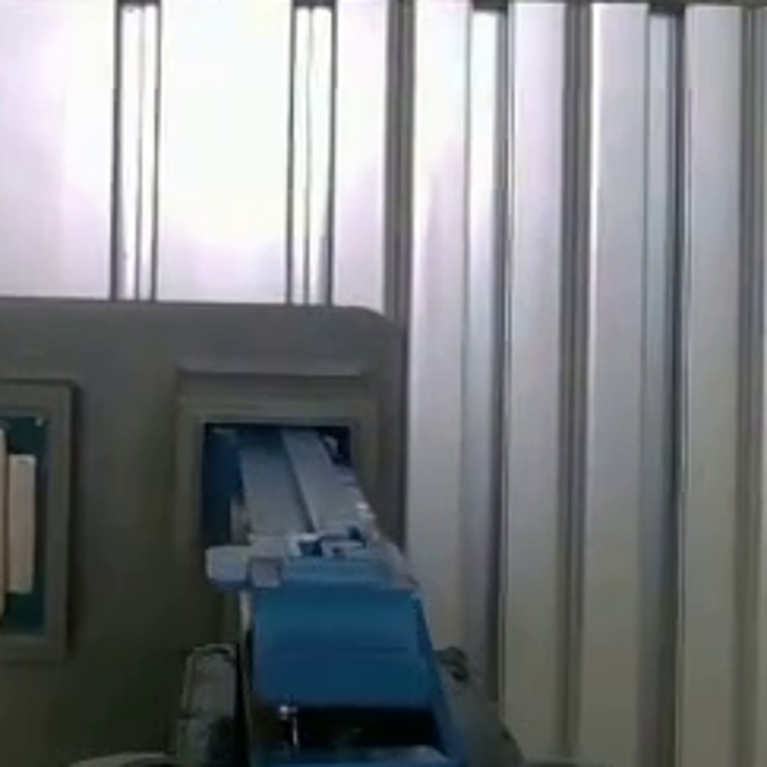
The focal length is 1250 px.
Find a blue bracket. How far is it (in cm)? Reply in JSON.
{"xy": [345, 702], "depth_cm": 10.8}
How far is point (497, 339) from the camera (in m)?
0.28
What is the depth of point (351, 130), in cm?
28.0
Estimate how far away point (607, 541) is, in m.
0.28
